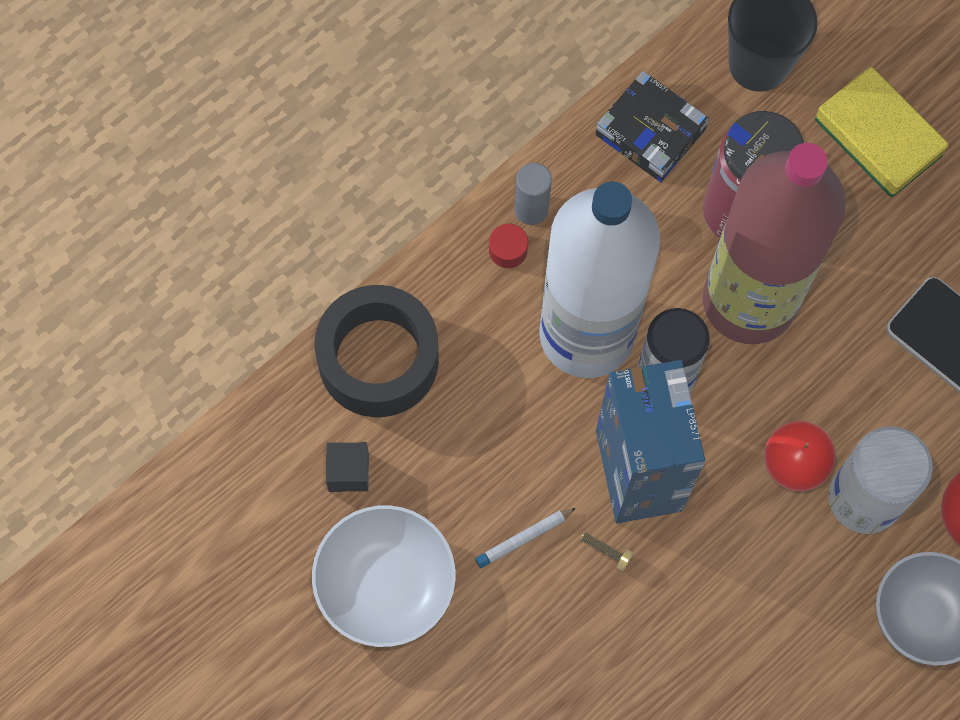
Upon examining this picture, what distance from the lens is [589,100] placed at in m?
1.82

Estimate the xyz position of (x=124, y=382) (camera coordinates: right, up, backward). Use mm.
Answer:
(-470, -30, -2519)

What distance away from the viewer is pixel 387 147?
262.8 centimetres

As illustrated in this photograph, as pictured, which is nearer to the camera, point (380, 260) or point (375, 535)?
point (375, 535)

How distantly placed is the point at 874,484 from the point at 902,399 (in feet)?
0.57

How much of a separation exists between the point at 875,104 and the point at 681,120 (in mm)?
184

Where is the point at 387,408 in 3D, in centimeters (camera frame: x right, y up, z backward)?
(-8.2, -4.3, -169.9)

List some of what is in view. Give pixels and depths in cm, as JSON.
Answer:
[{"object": "cylinder", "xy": [532, 193], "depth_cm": 171.3}, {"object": "box", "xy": [649, 441], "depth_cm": 153.7}]

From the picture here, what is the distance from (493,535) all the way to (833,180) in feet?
1.43

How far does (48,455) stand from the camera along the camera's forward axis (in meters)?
2.49

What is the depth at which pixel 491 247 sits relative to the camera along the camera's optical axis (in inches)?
68.90

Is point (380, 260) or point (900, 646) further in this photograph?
point (380, 260)

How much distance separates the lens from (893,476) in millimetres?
1583

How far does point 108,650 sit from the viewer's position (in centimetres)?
165.4

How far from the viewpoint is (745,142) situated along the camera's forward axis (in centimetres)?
164.9

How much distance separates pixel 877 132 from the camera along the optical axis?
5.859ft

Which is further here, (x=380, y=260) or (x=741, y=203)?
(x=380, y=260)

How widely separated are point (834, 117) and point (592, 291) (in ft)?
1.31
